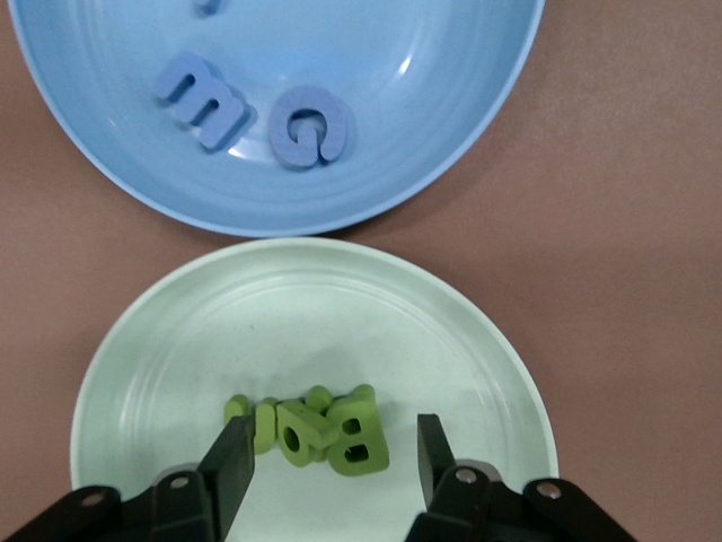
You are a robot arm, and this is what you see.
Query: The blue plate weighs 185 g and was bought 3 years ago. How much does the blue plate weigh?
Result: 185 g
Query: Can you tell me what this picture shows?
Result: A black gripper reaches over a pale green plate holding green letter-shaped pieces, with a blue plate holding blue letter-shaped pieces above it, all on a brown surface.
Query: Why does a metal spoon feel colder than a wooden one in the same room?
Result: Metal conducts heat away from your hand faster than wood does.
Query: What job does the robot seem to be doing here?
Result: It seems to be sorting letter-shaped pieces onto plates by colour.
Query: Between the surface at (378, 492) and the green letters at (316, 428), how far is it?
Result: From the green letters at (316, 428) to the surface at (378, 492) it is 0.051 m.
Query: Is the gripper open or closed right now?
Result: The gripper is open.
